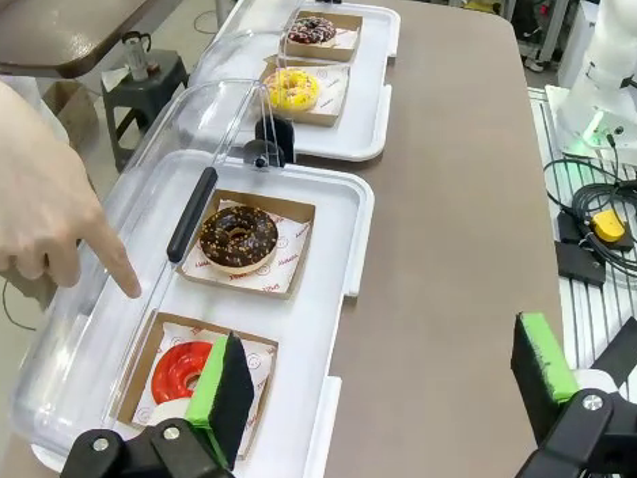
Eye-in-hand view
Teleop here, how wide is the chocolate donut at [239, 235] so I can set the jaws in centimeters? No need to be exact. Answer: 9 centimeters
Tell me which of the red-glazed donut at [182, 361] and the brown cardboard box at [345, 22] sits nearer to the lens. Answer: The red-glazed donut
